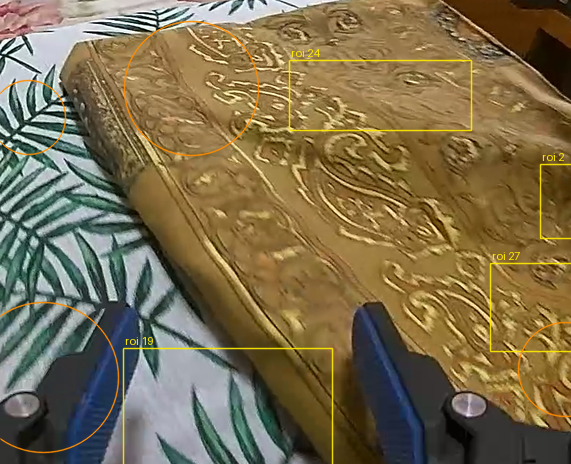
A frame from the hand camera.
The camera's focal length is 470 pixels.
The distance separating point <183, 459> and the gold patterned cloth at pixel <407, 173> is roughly 0.15 meters.
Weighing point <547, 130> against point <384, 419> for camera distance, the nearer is point <384, 419>.
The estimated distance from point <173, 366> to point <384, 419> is 0.08 meters.
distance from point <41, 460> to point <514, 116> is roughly 0.27 meters
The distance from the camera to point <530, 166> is 0.21 meters.
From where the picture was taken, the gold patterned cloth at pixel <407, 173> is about 0.21 meters away.
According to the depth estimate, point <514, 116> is 0.25 meters from the camera.
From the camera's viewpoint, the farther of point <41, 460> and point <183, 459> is point <183, 459>.
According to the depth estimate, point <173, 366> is 0.15 meters from the camera.
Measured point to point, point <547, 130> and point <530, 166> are 0.05 meters apart.
